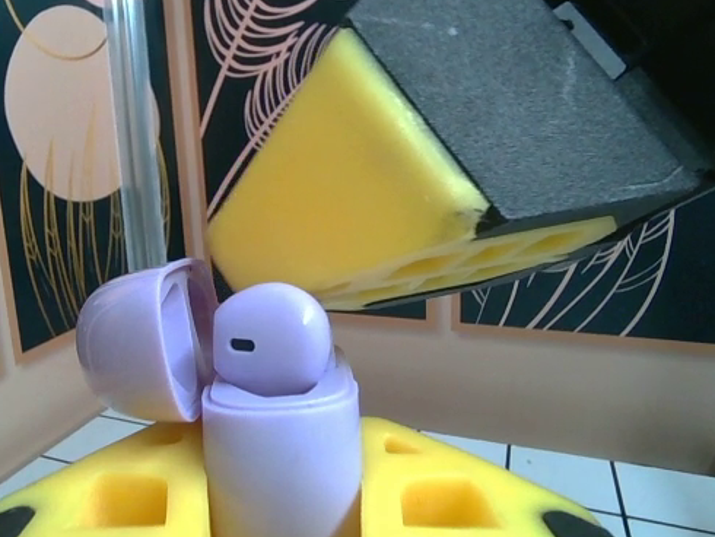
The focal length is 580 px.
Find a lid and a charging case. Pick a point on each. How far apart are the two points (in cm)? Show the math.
Lid: at (143, 343), depth ≈ 7.1 cm
Charging case: at (282, 464), depth ≈ 6.5 cm
Offset across the image ≈ 2.1 cm
Depth offset = 7.1 - 6.5 = 0.6 cm
Total distance = √(offset across the image² + depth offset²) = √(2.1² + 0.6²) = 2.2 cm
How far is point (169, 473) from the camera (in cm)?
7.0
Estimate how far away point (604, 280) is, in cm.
63.9
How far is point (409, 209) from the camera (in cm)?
7.6
